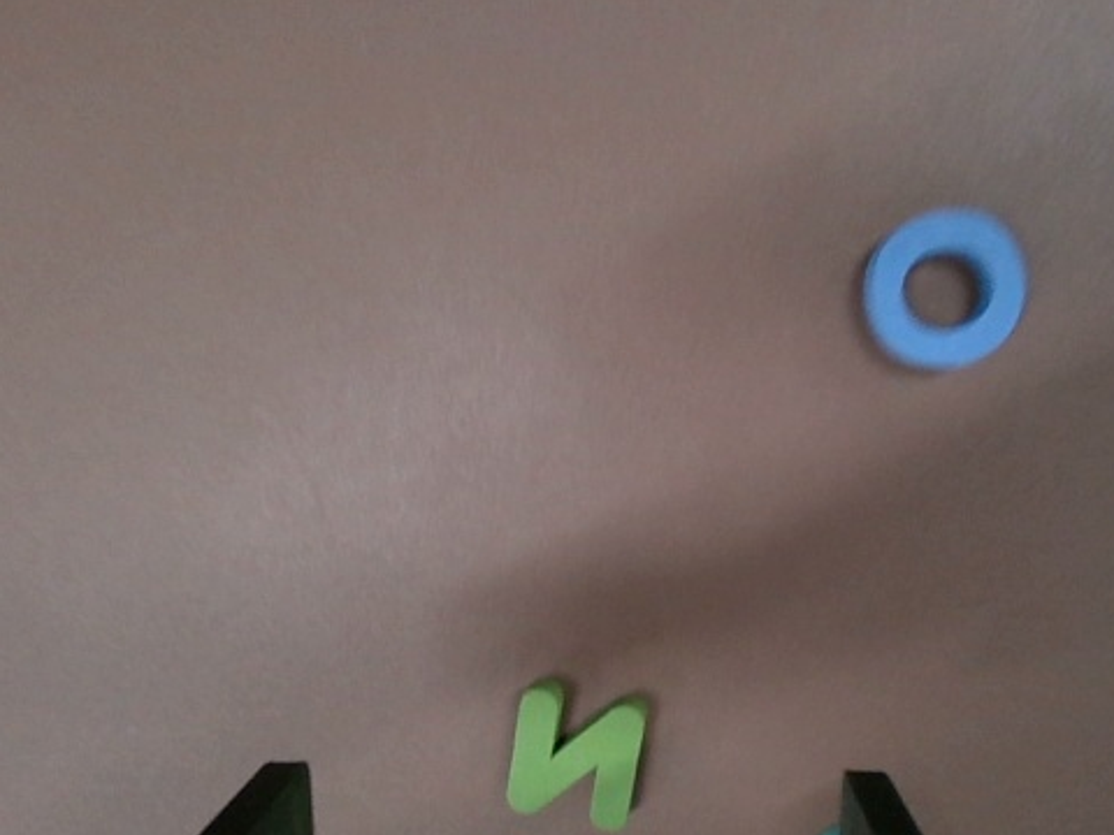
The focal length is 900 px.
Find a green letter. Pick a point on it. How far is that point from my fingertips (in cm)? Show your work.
Where the fingertips would meet: pixel (577, 813), depth ≈ 16.4 cm
Green letter: pixel (609, 748), depth ≈ 21.2 cm
Ahead = object depth - fingertip depth = 21.2 - 16.4 = 4.8 cm
Right of the fingertips ≈ 0.4 cm
Down from the fingertips ≈ 0.2 cm
Total distance = sqrt(ahead^2 + right^2 + down^2) = sqrt(4.8^2 + 0.4^2 + 0.2^2) = 4.8 cm
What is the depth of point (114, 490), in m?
0.219
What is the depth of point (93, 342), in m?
0.215
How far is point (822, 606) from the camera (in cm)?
21.0
